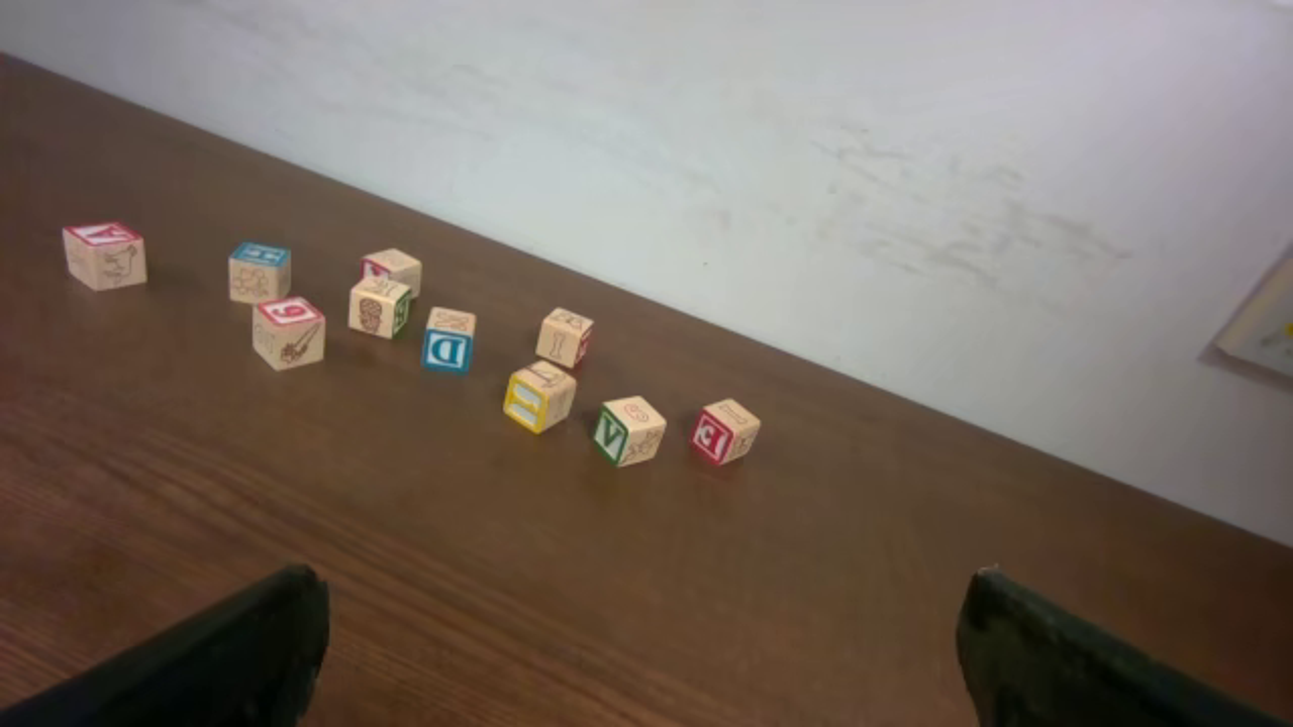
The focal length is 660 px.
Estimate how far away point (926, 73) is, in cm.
51.5
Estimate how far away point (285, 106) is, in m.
0.665
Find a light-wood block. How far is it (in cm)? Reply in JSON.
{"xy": [724, 433], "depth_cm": 42.4}
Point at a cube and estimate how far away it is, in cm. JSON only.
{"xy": [289, 324], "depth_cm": 38.0}
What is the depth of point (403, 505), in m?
0.328
